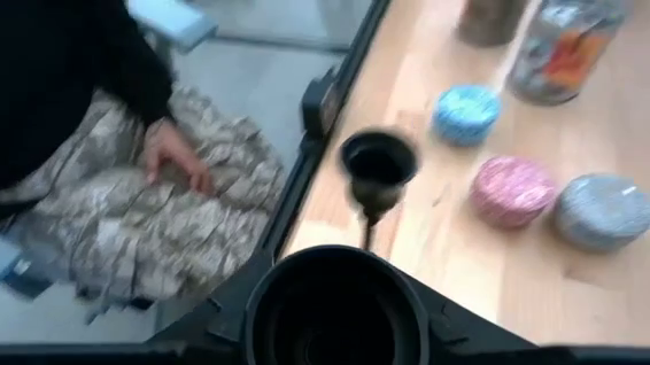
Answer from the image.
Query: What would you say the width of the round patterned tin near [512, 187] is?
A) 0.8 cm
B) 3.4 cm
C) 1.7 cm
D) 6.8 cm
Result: D) 6.8 cm
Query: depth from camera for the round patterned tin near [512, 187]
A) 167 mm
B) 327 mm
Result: B) 327 mm
